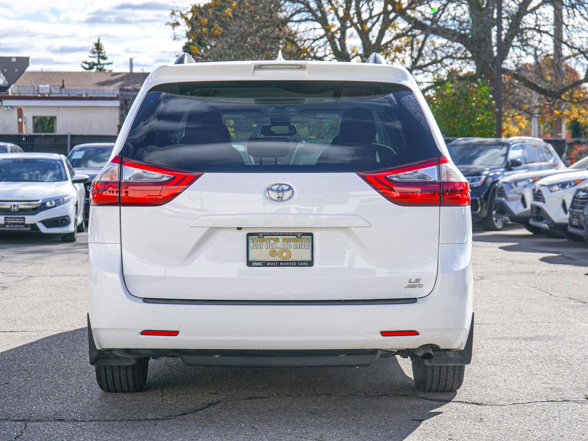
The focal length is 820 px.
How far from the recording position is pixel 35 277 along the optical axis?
982 cm

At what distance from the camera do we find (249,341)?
4.03m

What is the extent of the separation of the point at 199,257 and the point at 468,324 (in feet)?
4.76

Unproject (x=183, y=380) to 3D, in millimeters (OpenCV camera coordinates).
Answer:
(-703, 1021, 5200)

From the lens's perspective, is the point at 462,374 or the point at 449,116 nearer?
the point at 462,374

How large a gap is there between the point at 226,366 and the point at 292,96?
1.42 m

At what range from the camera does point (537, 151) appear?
59.2ft

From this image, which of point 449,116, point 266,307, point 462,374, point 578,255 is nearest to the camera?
point 266,307

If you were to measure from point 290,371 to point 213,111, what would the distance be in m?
2.06

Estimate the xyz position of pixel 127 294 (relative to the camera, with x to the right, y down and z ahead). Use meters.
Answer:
(-0.83, 0.37, 4.06)

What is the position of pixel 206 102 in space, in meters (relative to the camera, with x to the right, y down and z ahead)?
(-0.45, -0.61, 4.22)

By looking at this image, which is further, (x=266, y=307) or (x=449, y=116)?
(x=449, y=116)

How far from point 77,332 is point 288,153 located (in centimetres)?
333

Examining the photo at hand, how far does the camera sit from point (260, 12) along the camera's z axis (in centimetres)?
2420

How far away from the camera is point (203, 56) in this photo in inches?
1038

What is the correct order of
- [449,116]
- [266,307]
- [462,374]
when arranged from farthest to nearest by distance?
[449,116]
[462,374]
[266,307]

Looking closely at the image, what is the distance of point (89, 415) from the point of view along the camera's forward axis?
14.5 ft

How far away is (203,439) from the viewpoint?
13.3 ft

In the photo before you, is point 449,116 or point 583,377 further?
point 449,116

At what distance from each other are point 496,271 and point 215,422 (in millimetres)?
6971

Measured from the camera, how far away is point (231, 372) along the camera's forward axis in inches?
215

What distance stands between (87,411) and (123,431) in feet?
1.41

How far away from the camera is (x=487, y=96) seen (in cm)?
2650
